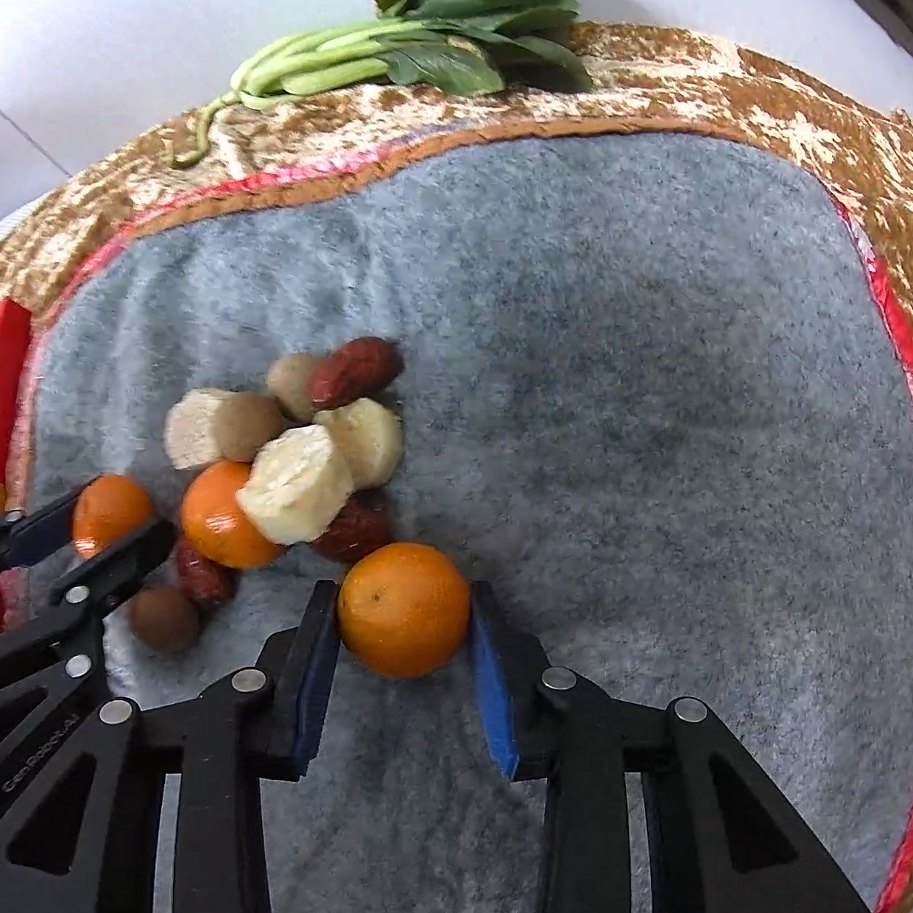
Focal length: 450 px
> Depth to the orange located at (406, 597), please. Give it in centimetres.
10.2 centimetres
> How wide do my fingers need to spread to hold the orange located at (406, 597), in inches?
1.2 inches
